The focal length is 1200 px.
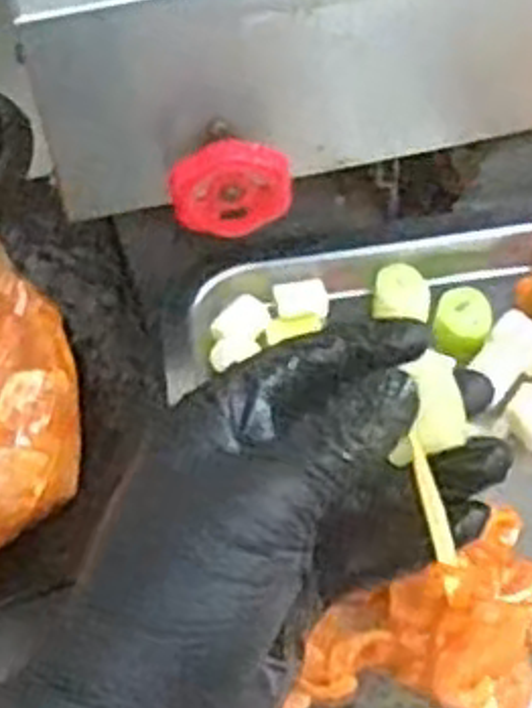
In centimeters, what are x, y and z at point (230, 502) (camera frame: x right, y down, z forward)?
(-1.0, 4.1, 34.9)

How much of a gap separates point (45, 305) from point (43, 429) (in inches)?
2.25

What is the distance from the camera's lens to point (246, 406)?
0.38 metres

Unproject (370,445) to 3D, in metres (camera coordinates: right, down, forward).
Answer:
(0.030, 0.026, 0.355)

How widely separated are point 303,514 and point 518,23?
0.32 metres

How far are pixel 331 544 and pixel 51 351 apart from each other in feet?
0.51

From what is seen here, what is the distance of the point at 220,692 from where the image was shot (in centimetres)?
34.0

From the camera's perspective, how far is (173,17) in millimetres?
432

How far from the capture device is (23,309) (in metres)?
0.48

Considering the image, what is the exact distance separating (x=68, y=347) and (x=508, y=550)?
189mm

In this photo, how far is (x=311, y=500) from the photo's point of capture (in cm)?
34.7

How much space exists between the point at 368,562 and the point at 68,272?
0.22 meters

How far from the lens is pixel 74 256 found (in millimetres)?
546

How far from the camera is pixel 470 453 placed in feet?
1.21

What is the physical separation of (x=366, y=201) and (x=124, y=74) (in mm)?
174

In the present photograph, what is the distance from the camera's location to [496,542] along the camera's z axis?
1.510 feet

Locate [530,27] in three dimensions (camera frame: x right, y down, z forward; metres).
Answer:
(0.128, -0.157, 0.563)

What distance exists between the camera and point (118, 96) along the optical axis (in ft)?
1.49
